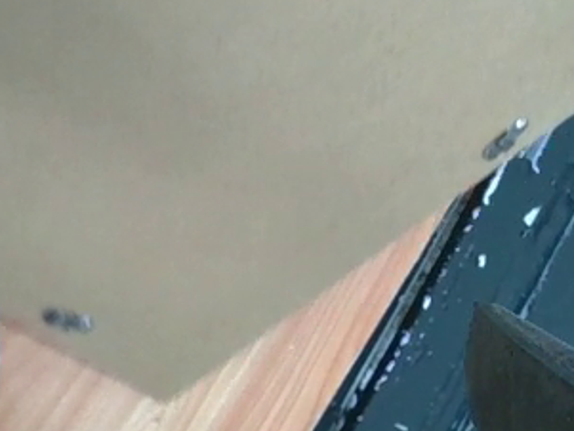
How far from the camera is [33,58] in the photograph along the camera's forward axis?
0.264m

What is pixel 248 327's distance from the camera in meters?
0.382

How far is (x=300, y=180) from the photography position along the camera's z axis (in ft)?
1.064

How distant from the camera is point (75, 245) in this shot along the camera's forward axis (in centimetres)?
32.4

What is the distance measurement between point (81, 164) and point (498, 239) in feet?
0.910

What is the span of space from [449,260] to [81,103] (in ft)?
0.857

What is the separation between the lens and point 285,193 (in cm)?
32.8

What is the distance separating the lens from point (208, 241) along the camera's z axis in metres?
0.338

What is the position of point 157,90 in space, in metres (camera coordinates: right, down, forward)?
(-0.045, -0.043, 0.281)

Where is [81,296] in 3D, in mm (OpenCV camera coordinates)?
(-87, 34, 344)

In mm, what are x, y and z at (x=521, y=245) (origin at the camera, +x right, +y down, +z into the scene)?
(138, 17, 497)

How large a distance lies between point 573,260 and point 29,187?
34.5cm

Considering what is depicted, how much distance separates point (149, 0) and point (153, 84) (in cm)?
3.1

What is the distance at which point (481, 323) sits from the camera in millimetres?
141

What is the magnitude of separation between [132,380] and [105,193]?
4.69 inches

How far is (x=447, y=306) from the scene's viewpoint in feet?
1.564

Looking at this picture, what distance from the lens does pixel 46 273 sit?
1.093ft

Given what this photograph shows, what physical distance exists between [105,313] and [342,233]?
4.24 inches
